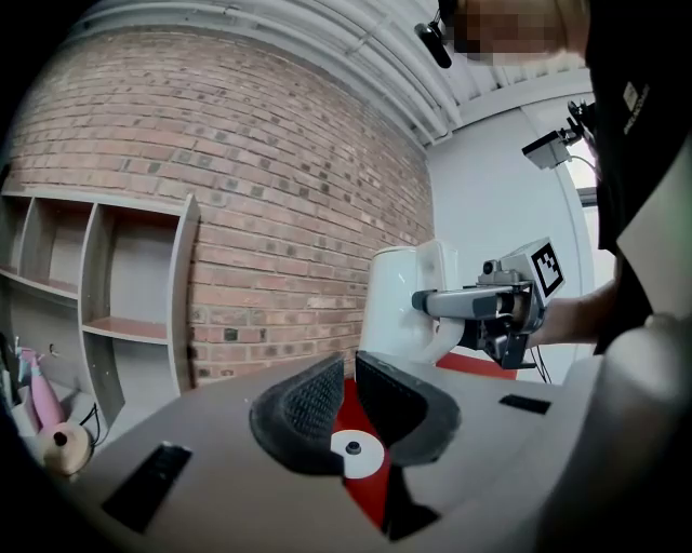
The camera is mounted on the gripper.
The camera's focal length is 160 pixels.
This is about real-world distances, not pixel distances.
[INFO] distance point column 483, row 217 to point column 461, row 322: 1295 mm
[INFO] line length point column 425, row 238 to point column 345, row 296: 857 mm
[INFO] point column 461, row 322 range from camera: 156 mm
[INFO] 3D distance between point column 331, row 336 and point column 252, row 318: 312 mm
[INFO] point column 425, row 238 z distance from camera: 1170 mm
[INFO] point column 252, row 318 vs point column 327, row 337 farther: Point column 327, row 337
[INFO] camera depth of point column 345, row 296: 686 mm
